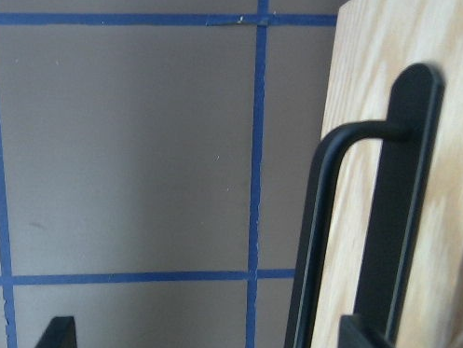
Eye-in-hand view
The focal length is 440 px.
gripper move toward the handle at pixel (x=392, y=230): 80 millimetres to the right, 29 millimetres up, 33 millimetres forward
